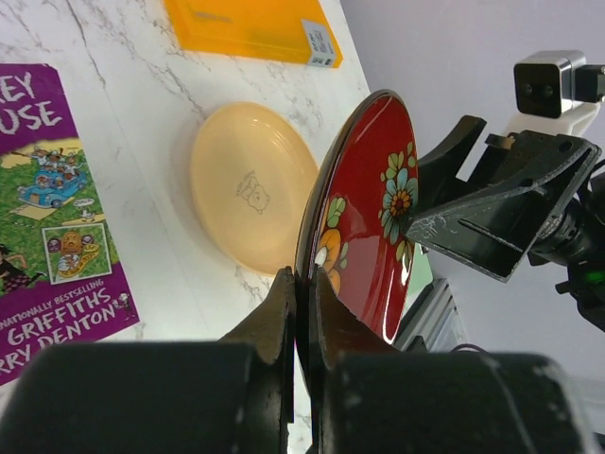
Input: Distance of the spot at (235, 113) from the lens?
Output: From where the picture was taken, the spot at (235, 113) is about 0.402 m away.
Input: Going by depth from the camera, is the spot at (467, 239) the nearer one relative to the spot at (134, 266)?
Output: yes
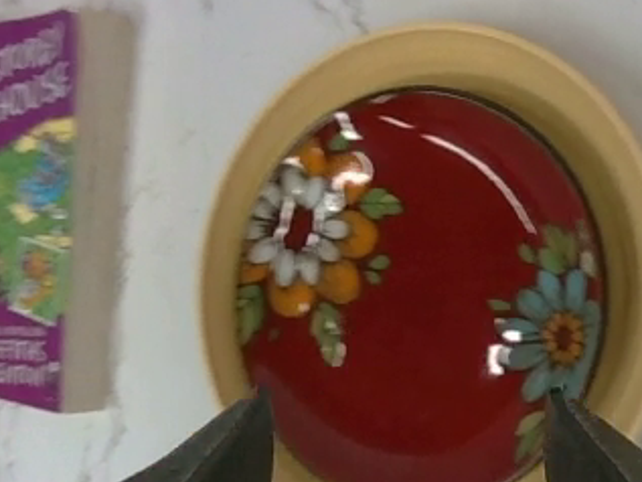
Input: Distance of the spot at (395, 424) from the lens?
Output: From where the picture was taken, the spot at (395, 424) is about 0.303 m away.
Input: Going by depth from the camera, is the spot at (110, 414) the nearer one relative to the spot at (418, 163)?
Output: no
